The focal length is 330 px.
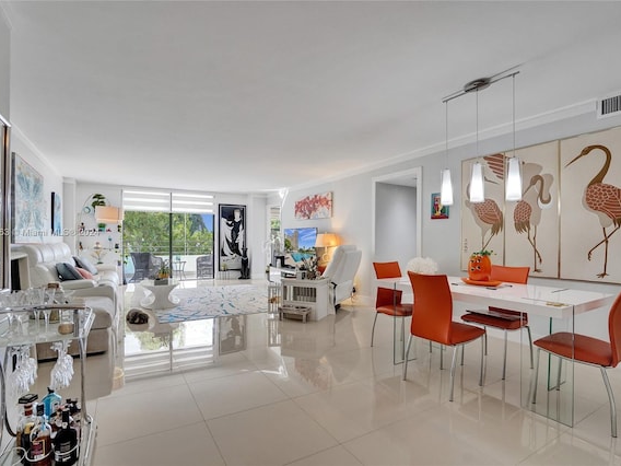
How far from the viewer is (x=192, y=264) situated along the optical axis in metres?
9.50

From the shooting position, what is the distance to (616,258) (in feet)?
10.2

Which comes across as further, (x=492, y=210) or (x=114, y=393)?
(x=492, y=210)

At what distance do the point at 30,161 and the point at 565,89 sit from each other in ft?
22.0

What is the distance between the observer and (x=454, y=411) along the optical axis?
2.31 metres

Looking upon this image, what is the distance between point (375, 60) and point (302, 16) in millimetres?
730

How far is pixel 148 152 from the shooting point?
523 centimetres

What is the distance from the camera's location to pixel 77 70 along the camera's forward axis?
8.65ft

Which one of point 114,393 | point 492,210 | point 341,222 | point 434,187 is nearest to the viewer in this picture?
point 114,393

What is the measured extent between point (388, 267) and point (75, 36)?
11.6ft

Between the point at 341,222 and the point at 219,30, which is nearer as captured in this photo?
the point at 219,30

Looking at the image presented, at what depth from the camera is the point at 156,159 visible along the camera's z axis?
18.6ft

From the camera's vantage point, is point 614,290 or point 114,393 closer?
point 114,393

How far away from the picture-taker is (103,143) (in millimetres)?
4767

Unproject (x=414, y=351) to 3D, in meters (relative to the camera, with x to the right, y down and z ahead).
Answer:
(1.13, 1.29, 3.55)

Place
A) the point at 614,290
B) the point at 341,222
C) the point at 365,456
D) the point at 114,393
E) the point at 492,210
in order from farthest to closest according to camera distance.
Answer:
the point at 341,222 → the point at 492,210 → the point at 614,290 → the point at 114,393 → the point at 365,456

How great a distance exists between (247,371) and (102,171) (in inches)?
230

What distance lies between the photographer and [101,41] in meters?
2.23

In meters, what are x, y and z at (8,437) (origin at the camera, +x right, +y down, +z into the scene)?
(-1.74, 1.17, 1.87)

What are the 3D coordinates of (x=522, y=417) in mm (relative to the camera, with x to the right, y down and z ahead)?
(1451, 1264, 2247)

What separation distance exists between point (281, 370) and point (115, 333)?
2385mm

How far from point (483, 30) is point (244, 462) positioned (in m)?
2.97

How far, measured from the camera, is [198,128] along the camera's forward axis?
4.07 meters
